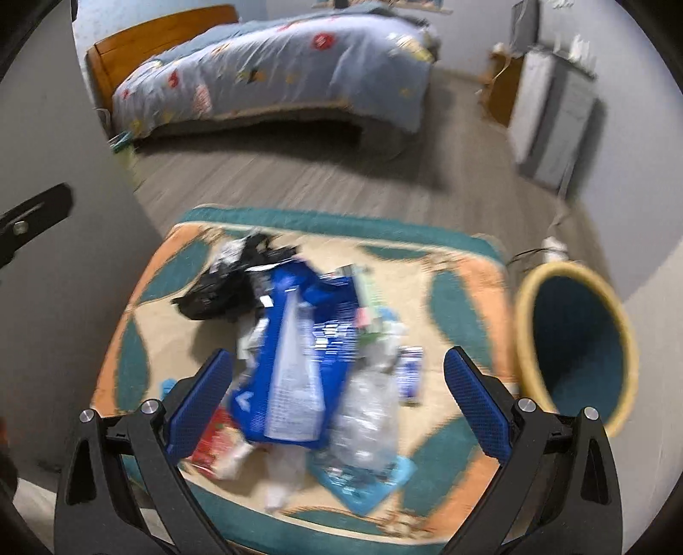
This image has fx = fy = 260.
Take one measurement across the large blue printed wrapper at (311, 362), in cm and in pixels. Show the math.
Actual span ~ 6.7 cm
Endpoints: (262, 346), (347, 374)
Apparent span = sqrt((347 - 262)**2 + (374 - 346)**2) = 89 px
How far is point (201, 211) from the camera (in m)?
0.394
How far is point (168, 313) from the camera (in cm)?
29.5
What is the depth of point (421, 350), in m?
0.251
